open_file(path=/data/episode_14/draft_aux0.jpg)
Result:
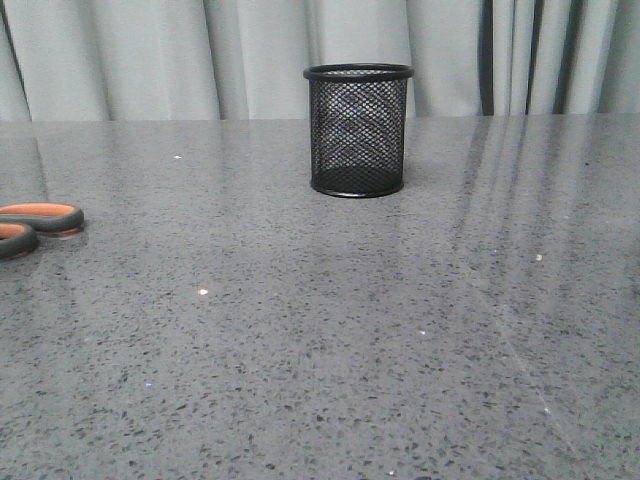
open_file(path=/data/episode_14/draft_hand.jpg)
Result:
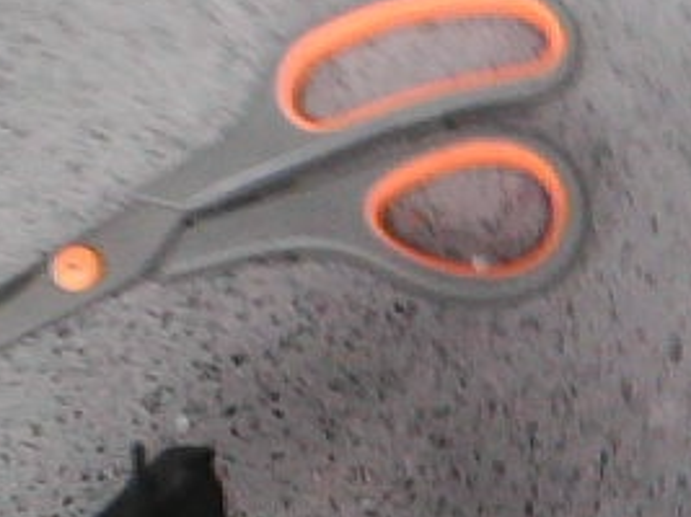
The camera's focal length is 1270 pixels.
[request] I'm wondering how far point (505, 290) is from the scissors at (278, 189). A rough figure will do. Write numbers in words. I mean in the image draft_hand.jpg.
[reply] fifty-five millimetres
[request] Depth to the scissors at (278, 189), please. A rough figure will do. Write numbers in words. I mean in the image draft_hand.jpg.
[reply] two hundred eighty-six millimetres
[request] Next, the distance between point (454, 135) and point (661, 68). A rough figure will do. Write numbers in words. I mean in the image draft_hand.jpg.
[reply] fifty-three millimetres
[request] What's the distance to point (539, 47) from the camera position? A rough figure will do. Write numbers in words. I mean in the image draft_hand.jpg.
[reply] two hundred ninety-four millimetres
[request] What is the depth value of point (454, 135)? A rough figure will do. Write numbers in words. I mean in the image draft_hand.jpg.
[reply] two hundred eighty-three millimetres
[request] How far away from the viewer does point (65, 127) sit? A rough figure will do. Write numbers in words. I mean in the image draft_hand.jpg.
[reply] three hundred three millimetres
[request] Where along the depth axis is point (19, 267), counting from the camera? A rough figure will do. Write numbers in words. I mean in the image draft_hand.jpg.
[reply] two hundred ninety-six millimetres
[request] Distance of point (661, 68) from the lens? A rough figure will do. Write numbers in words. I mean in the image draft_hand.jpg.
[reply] two hundred ninety millimetres
